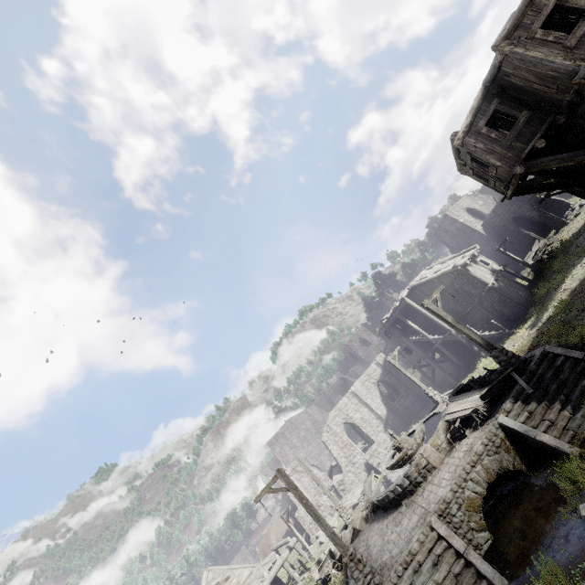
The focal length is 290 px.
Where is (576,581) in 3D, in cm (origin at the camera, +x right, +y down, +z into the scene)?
(572, 583, 589)

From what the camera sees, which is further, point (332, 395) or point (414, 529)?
point (332, 395)

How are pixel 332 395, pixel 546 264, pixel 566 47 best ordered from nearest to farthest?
pixel 566 47 < pixel 546 264 < pixel 332 395

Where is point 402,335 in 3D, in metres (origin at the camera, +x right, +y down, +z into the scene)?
(12.44, 4.90, 33.03)

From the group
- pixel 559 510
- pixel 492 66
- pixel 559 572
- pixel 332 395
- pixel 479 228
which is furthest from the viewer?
pixel 332 395

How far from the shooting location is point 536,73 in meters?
9.91

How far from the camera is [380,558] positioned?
36.6 ft

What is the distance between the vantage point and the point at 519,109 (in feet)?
38.0

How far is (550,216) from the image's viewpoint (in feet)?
105

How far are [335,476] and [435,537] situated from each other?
2772cm

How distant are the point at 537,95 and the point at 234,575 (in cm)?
3756

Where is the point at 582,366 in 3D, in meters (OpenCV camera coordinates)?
(10.58, 2.68, 10.66)

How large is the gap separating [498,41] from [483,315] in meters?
23.7

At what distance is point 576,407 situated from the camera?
9.88m

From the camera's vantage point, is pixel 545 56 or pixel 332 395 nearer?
pixel 545 56

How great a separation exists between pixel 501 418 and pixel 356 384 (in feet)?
88.3

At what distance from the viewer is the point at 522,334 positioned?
2239cm

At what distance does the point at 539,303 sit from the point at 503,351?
1528 centimetres

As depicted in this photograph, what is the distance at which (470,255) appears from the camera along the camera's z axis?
28.8 meters

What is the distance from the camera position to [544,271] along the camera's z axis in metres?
27.3

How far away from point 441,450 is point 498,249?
2443cm

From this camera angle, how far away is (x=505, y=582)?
771 centimetres

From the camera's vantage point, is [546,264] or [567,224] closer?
[546,264]
